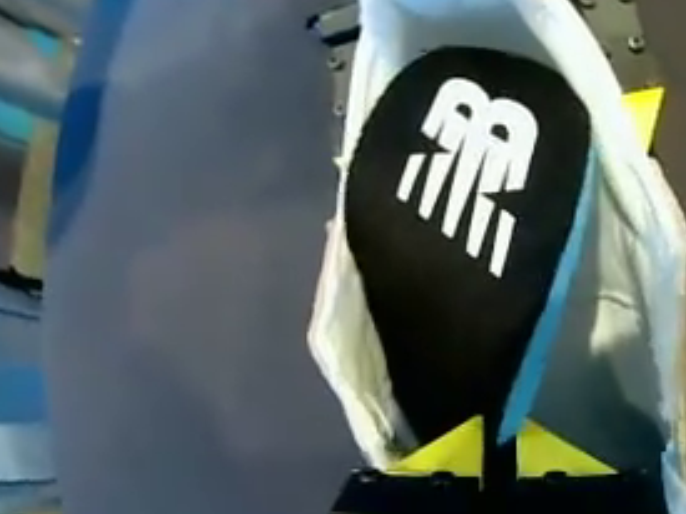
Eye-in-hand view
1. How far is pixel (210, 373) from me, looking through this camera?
About 275 millimeters.
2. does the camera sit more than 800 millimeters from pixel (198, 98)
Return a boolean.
false
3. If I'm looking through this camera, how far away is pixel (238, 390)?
I'd estimate 264 millimeters.
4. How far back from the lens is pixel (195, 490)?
269 millimeters from the camera.
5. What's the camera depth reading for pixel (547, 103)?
Around 113 millimeters.
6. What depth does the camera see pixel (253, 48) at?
Estimated at 312 millimeters.
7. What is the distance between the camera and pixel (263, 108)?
I'd say 294 millimeters.
